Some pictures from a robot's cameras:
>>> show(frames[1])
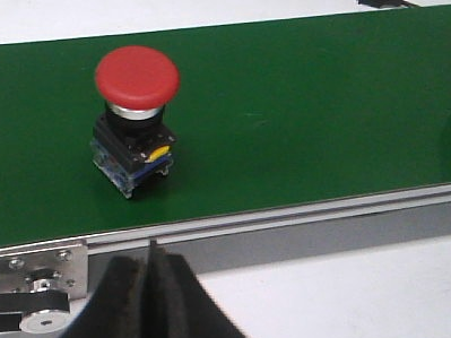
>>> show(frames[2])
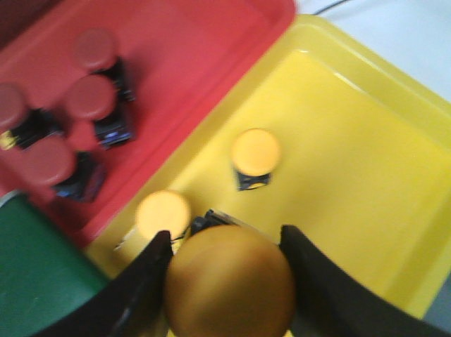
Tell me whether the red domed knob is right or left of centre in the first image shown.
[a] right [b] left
[b] left
